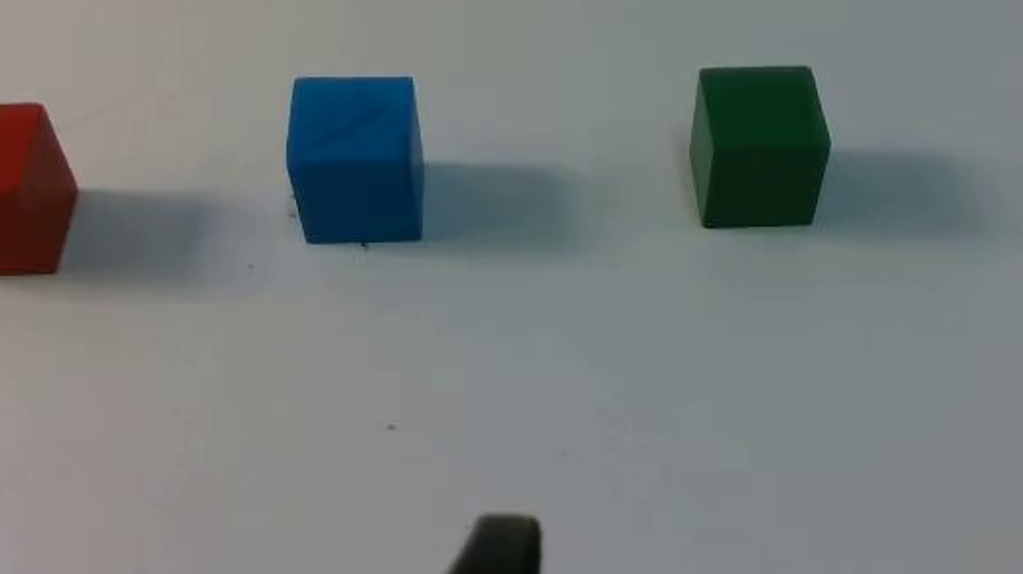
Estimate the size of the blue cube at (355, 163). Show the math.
Actual span ~ 6.9 cm
Opposite edges: (355, 77), (355, 243)
Apparent span = 243 - 77 = 166 px
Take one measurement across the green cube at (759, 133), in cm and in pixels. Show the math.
Actual span ~ 6.7 cm
Opposite edges: (758, 68), (762, 226)
Apparent span = sqrt((762 - 758)**2 + (226 - 68)**2) = 158 px
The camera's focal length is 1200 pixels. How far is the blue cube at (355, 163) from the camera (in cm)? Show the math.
Distance = focal length * actual span / apparent span = 1200 * 6.9 / 166 = 49.9 cm
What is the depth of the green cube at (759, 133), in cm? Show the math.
Distance = focal length * actual span / apparent span = 1200 * 6.7 / 158 = 50.9 cm
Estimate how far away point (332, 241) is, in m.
0.507
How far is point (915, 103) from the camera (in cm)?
57.6
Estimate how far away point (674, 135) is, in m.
0.558
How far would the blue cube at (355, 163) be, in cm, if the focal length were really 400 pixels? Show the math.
Distance = focal length * actual span / apparent span = 400 * 6.9 / 166 = 16.6 cm
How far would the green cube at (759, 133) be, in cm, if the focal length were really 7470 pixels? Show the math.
Distance = focal length * actual span / apparent span = 7470 * 6.7 / 158 = 316.8 cm
